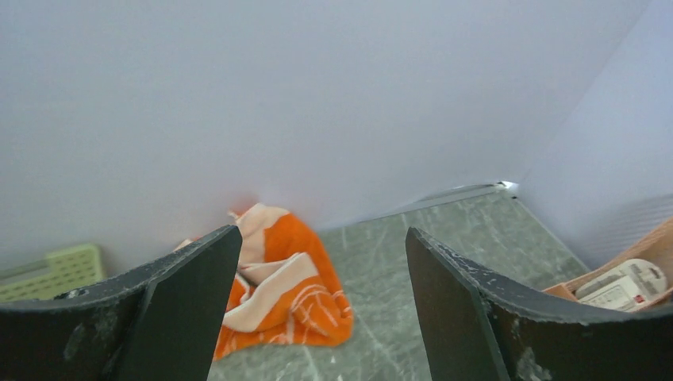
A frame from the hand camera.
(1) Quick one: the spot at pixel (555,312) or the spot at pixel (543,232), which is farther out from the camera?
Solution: the spot at pixel (543,232)
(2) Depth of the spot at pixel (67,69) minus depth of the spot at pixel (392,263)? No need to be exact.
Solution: -12 inches
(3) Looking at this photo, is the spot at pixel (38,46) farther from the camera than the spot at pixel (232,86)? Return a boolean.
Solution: false
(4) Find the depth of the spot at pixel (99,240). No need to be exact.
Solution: 21 inches
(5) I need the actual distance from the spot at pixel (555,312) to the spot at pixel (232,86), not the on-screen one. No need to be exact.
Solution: 18 inches
